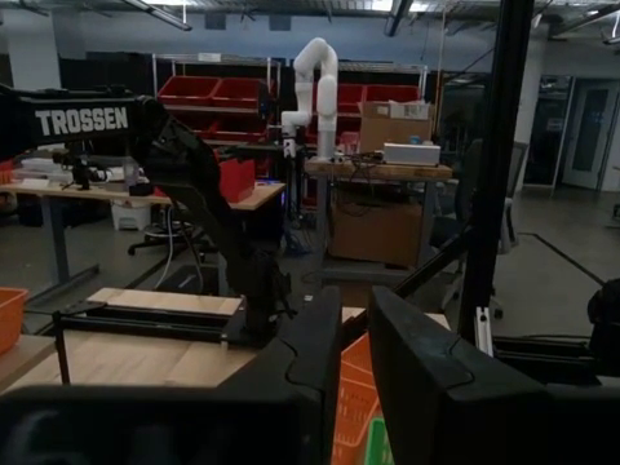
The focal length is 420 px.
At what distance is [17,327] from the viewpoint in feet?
1.515

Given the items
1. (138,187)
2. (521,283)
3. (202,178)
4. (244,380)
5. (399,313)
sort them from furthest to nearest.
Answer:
(521,283) > (138,187) > (202,178) > (399,313) > (244,380)

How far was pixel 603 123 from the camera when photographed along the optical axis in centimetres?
570.1

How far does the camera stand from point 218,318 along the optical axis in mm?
841

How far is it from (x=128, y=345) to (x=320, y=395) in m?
0.804

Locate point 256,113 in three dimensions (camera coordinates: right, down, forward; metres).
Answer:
(-0.442, -0.989, 3.490)

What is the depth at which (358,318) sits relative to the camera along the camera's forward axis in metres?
0.763

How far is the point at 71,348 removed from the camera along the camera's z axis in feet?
2.470

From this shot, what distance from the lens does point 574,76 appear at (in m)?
5.645

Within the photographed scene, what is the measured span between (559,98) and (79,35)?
641.6cm

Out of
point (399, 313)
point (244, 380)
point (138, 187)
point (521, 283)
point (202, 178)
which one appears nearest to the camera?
point (244, 380)

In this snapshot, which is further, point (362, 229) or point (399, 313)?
point (362, 229)

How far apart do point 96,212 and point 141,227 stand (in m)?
0.756

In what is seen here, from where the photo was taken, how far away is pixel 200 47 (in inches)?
208.50

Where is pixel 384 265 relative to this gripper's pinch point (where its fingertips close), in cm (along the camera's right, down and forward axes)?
(47.6, 19.7, 262.6)

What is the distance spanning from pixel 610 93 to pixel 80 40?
23.031 feet

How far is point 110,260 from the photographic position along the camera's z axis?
12.370ft

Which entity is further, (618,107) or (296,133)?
(618,107)

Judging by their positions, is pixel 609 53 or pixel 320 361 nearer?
pixel 320 361

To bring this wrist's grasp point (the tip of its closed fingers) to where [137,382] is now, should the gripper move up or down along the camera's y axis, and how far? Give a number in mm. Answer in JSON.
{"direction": "down", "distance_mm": 215}

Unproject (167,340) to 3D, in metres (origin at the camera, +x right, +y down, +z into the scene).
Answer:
(-0.266, 0.201, 0.784)

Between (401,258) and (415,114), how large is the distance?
38.52 inches

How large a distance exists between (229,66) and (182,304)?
4.476m

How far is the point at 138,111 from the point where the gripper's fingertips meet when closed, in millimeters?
410

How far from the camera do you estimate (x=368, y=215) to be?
266.4cm

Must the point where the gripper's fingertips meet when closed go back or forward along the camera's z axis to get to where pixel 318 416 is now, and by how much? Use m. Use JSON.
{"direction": "back", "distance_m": 0.061}

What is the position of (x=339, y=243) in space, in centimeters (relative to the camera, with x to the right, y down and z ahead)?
(19.2, 7.3, 274.3)
